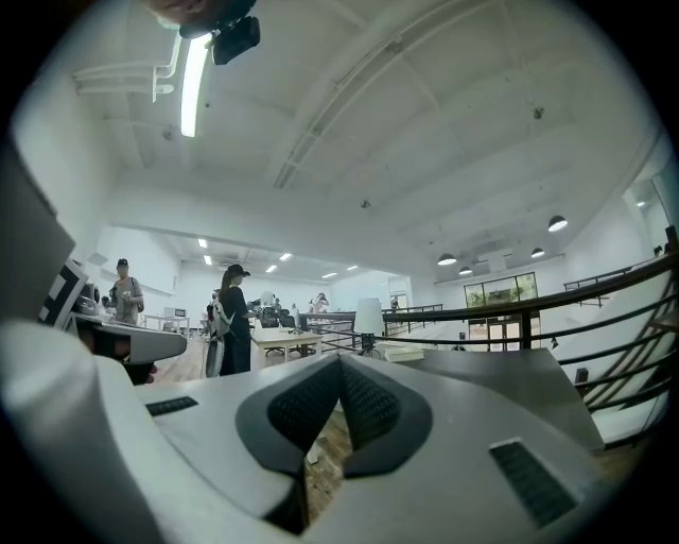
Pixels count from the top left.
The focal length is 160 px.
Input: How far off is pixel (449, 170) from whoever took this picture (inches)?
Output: 99.2
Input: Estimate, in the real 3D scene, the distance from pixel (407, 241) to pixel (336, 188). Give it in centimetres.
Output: 308.7
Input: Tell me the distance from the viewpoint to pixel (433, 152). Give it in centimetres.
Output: 219.3
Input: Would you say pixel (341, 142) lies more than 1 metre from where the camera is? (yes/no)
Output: yes
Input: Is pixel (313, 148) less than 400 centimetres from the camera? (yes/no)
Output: yes
